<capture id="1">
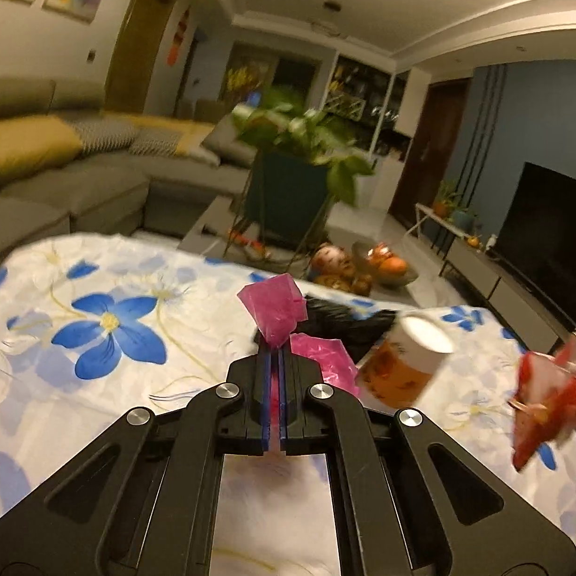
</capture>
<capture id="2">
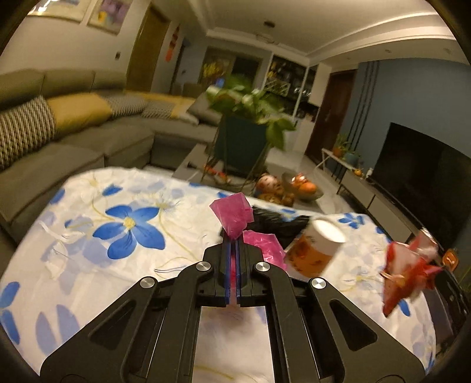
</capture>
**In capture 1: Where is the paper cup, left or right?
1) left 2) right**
2

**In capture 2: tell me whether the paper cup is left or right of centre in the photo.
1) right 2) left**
1

